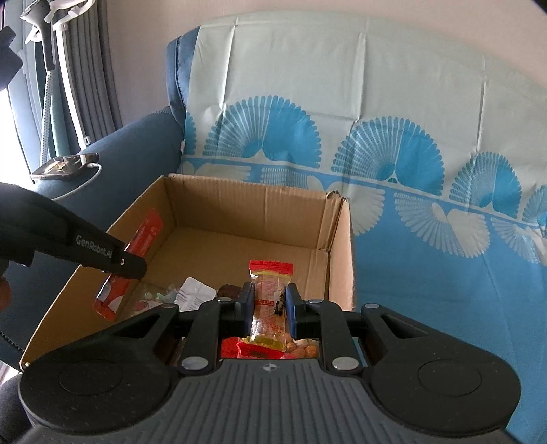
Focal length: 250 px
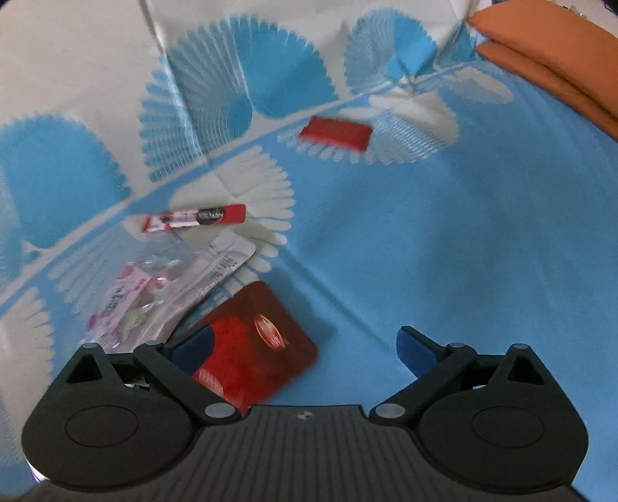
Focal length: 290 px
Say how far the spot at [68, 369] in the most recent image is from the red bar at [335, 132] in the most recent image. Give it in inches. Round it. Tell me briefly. Estimated: 13 inches.
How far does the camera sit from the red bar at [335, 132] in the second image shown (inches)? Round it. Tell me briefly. Close to 13 inches.
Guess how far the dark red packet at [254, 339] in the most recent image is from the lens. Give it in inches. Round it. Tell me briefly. Roughly 7 inches.
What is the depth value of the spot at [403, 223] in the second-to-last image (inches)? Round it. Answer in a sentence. That's 19 inches.
